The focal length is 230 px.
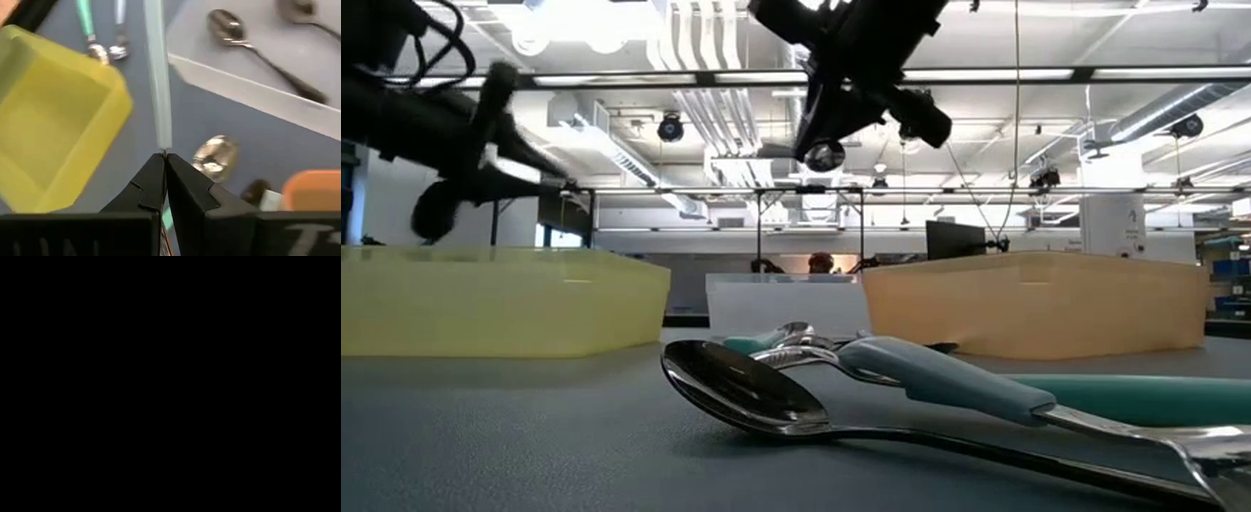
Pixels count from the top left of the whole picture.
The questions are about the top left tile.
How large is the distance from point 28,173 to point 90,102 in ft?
0.44

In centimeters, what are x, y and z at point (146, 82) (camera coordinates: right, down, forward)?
(-3.4, -6.2, 31.9)

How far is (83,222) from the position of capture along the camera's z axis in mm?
34

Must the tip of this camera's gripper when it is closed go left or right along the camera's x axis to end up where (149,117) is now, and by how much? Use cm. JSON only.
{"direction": "left", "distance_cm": 2.9}

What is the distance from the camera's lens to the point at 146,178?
7.9cm

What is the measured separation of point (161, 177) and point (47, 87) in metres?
0.35

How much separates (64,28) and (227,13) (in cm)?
28.5

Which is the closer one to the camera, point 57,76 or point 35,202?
point 35,202

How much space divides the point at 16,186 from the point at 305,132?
1.110 ft

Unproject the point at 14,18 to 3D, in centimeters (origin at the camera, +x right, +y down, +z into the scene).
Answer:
(-30.5, -21.4, 42.5)

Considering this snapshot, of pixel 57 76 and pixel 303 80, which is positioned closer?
pixel 303 80

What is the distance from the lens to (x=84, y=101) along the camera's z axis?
1.084 feet

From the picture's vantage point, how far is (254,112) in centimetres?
27.1

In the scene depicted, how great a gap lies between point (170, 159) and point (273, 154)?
187 mm

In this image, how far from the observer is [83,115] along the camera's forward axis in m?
0.32

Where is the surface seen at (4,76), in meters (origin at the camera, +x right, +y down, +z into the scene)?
(-0.291, -0.090, 0.377)

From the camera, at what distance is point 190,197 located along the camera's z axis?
0.07m

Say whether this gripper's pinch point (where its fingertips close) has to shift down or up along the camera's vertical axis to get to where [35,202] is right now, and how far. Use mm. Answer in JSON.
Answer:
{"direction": "down", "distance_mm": 69}

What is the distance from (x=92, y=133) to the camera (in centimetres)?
24.7

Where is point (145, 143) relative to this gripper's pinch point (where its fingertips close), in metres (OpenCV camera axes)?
(-0.032, 0.001, 0.179)

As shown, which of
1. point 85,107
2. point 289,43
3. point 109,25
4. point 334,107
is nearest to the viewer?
point 334,107

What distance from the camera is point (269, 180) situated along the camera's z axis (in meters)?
0.24

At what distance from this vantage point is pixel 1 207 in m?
0.31

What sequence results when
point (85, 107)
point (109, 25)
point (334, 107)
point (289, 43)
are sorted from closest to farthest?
point (334, 107) < point (289, 43) < point (85, 107) < point (109, 25)

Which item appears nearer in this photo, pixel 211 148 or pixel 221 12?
pixel 211 148

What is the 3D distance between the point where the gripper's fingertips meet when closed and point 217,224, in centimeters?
5.6

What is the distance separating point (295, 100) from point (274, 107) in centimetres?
2.7
